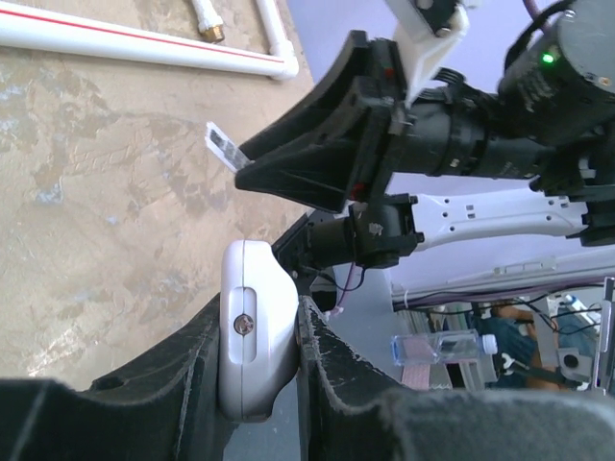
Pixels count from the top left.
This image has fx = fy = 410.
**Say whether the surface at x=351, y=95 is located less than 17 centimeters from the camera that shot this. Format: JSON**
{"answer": false}

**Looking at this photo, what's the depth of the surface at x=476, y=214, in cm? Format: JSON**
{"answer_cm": 49.7}

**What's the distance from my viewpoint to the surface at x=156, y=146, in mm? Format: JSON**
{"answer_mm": 358}

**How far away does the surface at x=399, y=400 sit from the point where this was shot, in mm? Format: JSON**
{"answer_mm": 35}

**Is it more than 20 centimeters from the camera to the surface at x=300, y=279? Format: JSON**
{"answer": true}

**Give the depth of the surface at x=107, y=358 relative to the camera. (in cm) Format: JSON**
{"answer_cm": 27.6}

